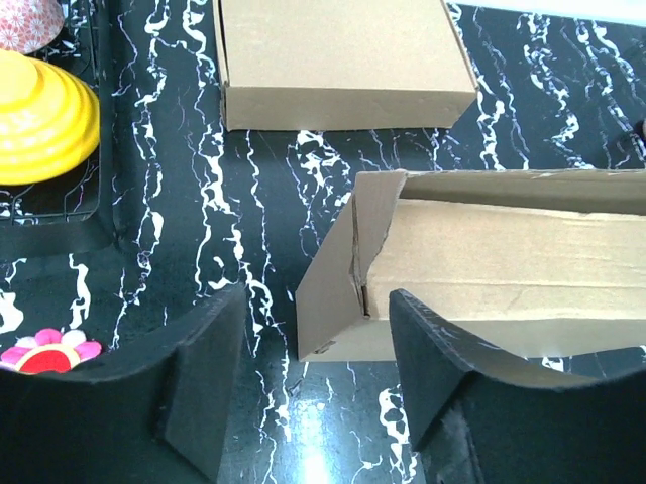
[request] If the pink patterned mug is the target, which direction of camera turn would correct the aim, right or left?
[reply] left
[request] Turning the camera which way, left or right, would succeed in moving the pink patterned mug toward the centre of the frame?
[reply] left
